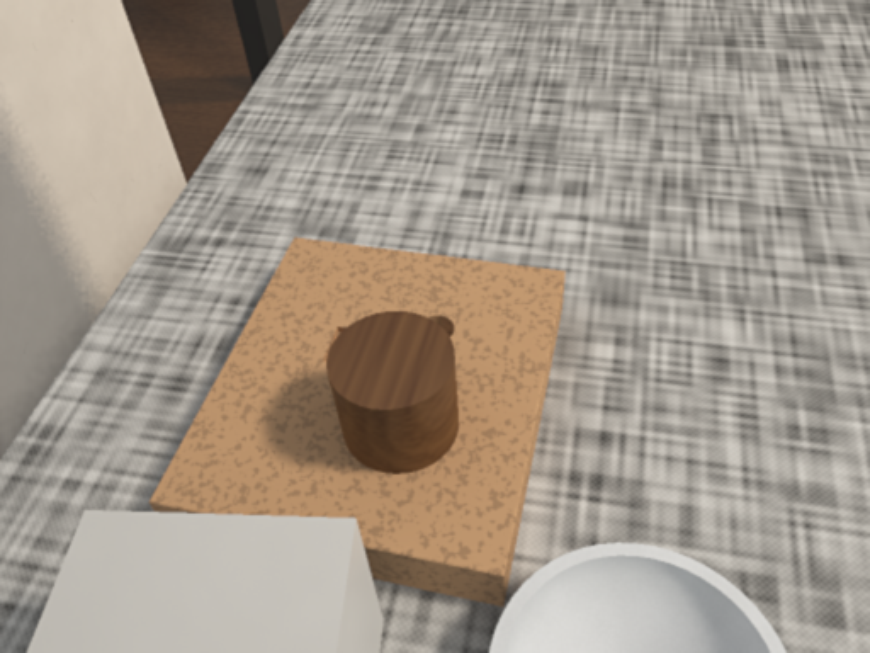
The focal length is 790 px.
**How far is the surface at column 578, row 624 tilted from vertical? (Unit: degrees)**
51

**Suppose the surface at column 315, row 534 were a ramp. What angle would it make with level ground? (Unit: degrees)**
0

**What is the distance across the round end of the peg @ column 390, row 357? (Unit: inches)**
1.8

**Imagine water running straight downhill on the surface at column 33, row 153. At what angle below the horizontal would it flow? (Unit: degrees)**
90

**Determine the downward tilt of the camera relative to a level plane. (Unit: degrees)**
47

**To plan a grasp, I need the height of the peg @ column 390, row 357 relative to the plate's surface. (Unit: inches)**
1.5

